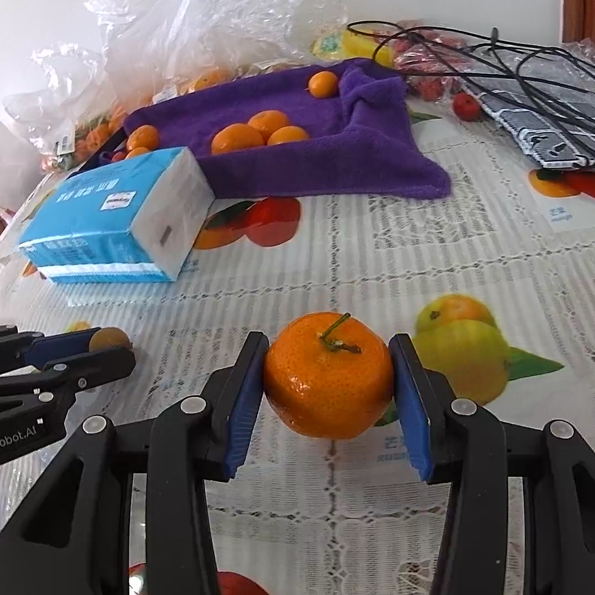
1. I'm curious how wide the tangerine located at <326, 366> is. Answer in centimeters. Reply in plain English.
Probably around 4.0 centimeters.
2. Compare the purple towel located at <360, 150> with the tangerine located at <326, 366>: which one is closer to the camera? Reply in plain English.
Pretty sure it's the tangerine.
3. I'd like the distance from the camera to the small red fruit located at <274, 217>. Answer in centimeters. Reply in plain English.
Its depth is about 23.1 centimeters.
